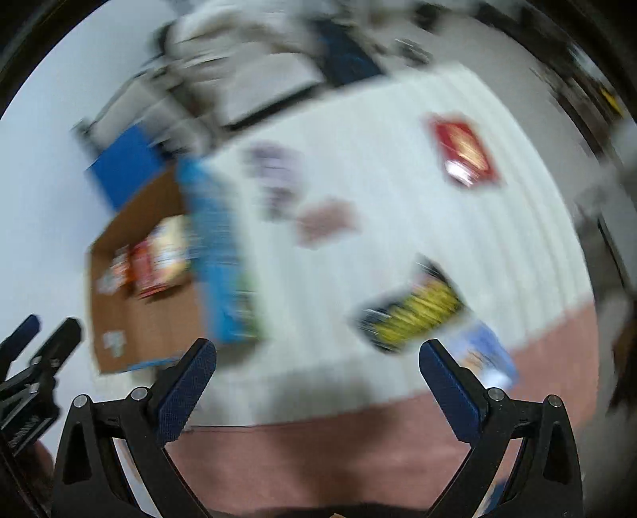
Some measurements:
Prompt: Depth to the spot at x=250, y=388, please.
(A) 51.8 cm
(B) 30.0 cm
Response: B

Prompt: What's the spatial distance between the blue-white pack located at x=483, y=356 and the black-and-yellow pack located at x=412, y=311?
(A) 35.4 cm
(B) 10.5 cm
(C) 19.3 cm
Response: B

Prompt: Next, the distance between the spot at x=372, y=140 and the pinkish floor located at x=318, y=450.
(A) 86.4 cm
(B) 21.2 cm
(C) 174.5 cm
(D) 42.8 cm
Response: D

